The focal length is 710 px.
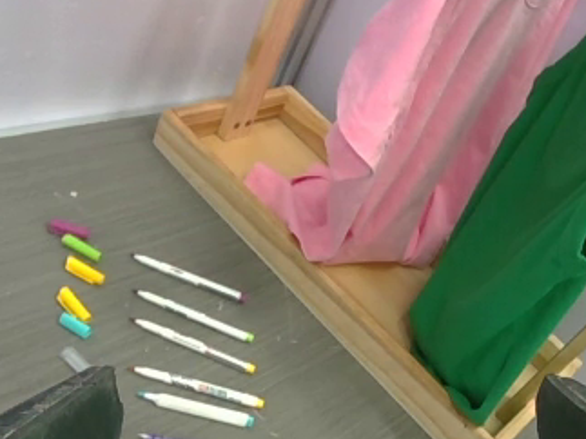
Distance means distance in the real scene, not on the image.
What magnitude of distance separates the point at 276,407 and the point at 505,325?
0.792ft

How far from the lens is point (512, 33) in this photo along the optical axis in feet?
2.356

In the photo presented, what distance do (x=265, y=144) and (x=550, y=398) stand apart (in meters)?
0.897

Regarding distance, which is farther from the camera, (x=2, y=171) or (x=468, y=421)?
(x=2, y=171)

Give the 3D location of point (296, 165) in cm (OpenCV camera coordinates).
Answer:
(0.6, -7.3, 100.9)

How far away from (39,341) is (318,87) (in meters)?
0.627

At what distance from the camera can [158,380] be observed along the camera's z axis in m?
0.678

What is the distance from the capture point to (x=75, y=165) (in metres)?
0.852

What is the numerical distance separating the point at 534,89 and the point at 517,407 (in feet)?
1.130

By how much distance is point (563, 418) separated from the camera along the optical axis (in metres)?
0.124

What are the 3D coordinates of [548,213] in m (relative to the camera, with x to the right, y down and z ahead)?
(0.226, -0.006, 0.618)

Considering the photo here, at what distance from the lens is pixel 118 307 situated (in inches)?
28.59

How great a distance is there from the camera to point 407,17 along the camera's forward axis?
21.46 inches

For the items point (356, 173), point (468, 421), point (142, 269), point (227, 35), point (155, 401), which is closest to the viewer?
point (356, 173)

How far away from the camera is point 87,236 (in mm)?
778

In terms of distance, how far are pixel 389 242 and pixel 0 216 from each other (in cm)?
43.6

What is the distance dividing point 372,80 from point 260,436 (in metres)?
0.349

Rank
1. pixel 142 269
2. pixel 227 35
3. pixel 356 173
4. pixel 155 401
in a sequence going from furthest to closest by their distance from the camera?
pixel 227 35 → pixel 142 269 → pixel 155 401 → pixel 356 173

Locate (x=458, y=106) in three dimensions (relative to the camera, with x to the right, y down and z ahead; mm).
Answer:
(171, -116, 741)

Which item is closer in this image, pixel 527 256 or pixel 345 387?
pixel 527 256

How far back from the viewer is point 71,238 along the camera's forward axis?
2.489ft

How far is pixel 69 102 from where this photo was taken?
912mm

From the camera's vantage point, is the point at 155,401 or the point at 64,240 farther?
the point at 64,240
